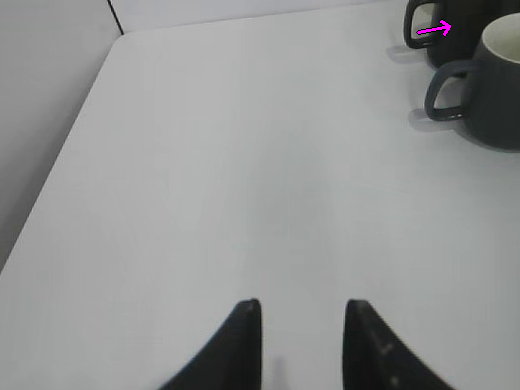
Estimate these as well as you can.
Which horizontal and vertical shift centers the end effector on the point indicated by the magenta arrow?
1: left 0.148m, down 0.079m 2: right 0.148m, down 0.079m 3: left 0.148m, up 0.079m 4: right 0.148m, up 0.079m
4: right 0.148m, up 0.079m
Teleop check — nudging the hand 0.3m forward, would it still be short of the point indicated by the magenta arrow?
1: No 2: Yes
2: Yes
